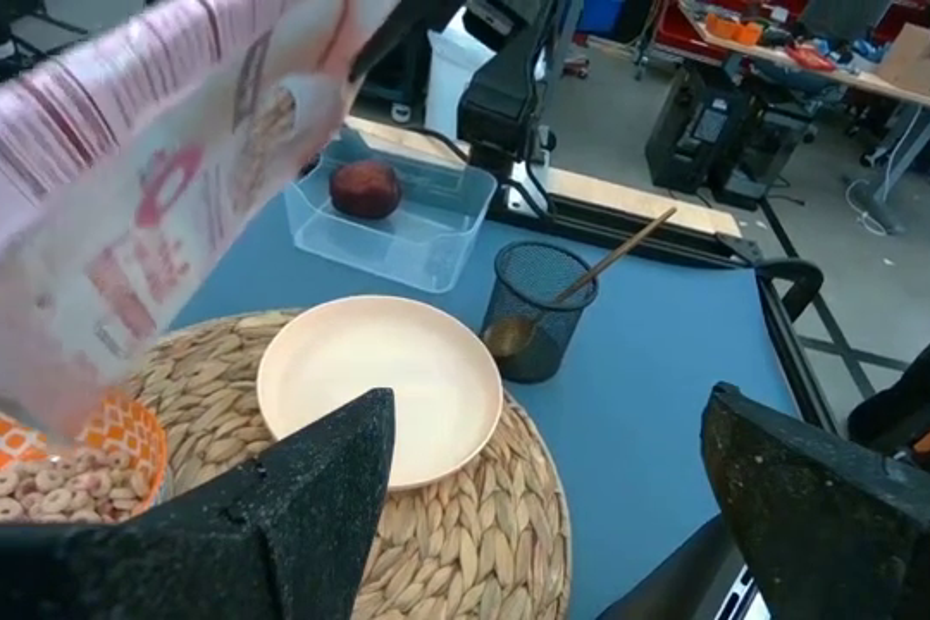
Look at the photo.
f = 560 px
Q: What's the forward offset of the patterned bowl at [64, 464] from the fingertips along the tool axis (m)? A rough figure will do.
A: 0.17 meters or so.
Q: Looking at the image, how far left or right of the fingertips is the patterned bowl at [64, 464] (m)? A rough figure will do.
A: 0.25 meters left, roughly.
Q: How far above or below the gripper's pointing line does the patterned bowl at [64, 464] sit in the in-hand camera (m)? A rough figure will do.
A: Just 0.14 meters down.
